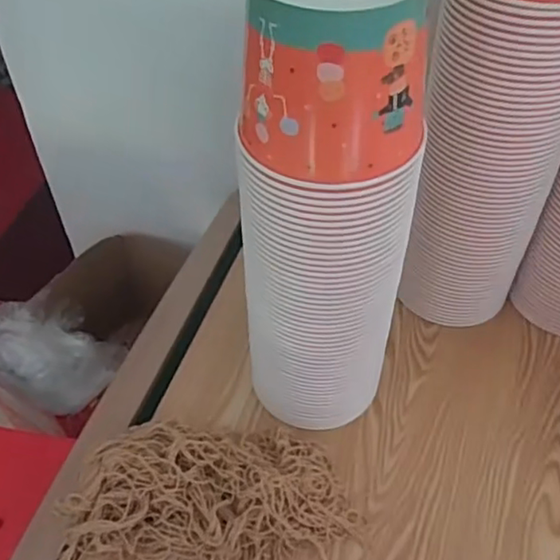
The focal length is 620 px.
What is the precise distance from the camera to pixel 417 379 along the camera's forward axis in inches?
32.00

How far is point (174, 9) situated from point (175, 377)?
2.477 feet

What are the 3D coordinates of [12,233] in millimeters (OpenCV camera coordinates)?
(-924, -162, 2120)

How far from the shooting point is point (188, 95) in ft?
4.218

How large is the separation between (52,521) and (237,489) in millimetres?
212

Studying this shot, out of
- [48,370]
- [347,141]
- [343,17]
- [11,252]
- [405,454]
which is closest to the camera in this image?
[343,17]

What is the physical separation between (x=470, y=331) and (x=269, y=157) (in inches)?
19.58

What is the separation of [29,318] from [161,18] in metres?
0.625

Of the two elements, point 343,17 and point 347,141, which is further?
point 347,141

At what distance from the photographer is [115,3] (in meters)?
1.133

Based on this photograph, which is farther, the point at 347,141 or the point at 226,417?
the point at 226,417

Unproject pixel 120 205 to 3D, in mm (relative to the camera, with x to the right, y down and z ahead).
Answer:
(-349, -162, 1344)

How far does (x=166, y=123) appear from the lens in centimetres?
130.4

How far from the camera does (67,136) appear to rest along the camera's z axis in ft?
4.001

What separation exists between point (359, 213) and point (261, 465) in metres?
0.324

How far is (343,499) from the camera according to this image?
2.256 ft

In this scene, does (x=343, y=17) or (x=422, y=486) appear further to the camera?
(x=422, y=486)

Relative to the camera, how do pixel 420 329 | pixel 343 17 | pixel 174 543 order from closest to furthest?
pixel 343 17
pixel 174 543
pixel 420 329

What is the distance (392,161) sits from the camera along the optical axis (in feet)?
1.576

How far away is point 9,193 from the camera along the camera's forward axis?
2265mm

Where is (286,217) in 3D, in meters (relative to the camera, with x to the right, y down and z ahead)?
(0.005, -0.054, 0.527)

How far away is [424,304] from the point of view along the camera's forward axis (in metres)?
0.866

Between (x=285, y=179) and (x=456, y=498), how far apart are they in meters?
0.438
